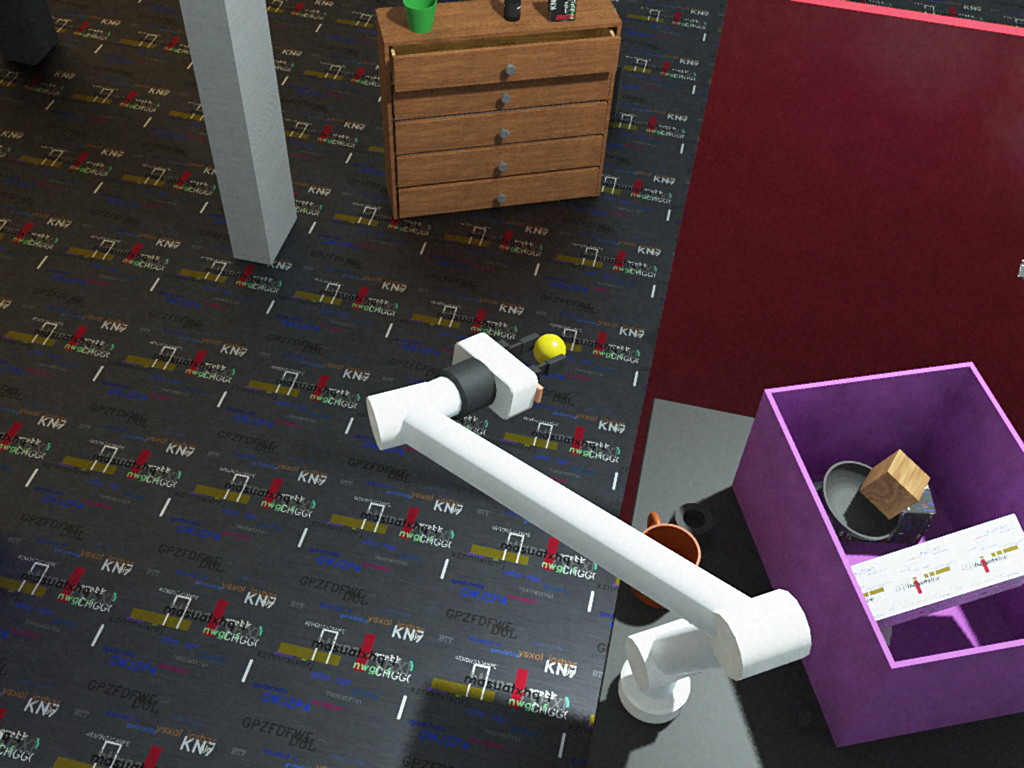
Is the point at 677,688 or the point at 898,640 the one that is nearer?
the point at 677,688

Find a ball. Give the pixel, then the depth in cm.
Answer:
(548, 347), 141.1 cm

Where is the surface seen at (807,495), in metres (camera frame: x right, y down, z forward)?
(0.364, 0.137, 1.325)

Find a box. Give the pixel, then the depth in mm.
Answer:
(943, 572), 1240 mm

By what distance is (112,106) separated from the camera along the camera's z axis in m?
3.53

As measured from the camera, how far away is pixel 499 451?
1.20 meters

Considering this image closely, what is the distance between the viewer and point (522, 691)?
2.27 m

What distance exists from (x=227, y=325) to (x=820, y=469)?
1.83 metres

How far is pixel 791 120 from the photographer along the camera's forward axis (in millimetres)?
1624

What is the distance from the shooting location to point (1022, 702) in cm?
134.5

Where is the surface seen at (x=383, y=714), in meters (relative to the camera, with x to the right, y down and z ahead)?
(-0.266, 0.685, 2.229)

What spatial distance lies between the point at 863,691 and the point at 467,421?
160.6 cm

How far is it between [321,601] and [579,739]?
0.64m

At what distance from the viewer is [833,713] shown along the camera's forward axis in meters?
1.33

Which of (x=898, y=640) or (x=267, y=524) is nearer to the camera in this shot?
(x=898, y=640)

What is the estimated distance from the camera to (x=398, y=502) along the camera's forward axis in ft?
8.43

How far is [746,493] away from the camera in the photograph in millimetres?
1529

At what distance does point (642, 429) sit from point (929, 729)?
3.244ft

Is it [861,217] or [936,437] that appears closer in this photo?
[936,437]
